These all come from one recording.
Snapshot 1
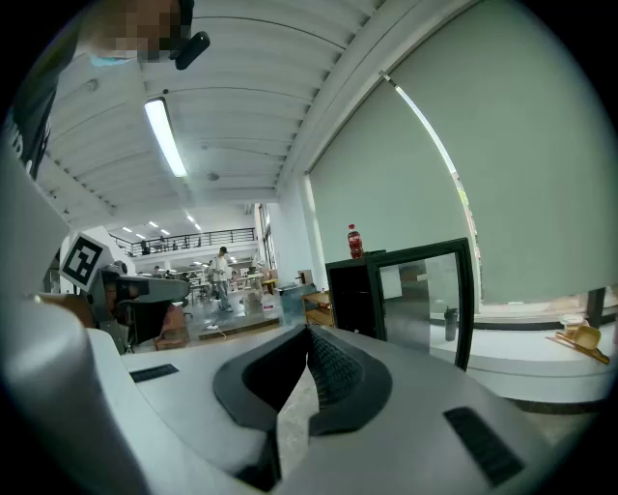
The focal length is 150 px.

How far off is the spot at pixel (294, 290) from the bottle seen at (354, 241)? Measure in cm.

The distance from the bottle seen at (354, 241) to the spot at pixel (294, 290) is 146.1 cm.

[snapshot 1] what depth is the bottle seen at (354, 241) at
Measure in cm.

The bottle seen at (354, 241) sits 65.8 cm from the camera.

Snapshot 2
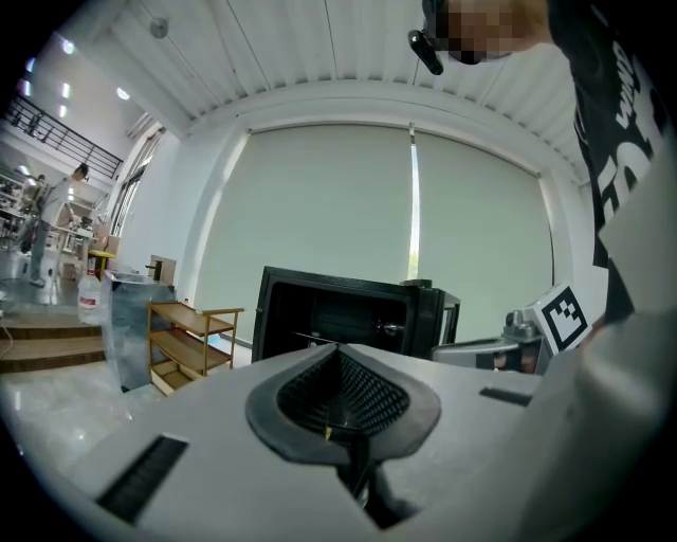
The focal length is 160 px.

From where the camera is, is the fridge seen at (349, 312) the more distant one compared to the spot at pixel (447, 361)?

Yes.

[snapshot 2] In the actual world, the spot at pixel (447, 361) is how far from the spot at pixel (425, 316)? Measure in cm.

Taking depth into account, the spot at pixel (447, 361) and the spot at pixel (425, 316) are 12.0 cm apart.

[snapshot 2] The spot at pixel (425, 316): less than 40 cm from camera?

Yes.

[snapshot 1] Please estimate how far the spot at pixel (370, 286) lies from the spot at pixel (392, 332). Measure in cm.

The direct distance between the spot at pixel (370, 286) and the spot at pixel (392, 332) works out to 20.3 cm.

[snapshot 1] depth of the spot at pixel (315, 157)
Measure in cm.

The spot at pixel (315, 157) sits 200.9 cm from the camera.

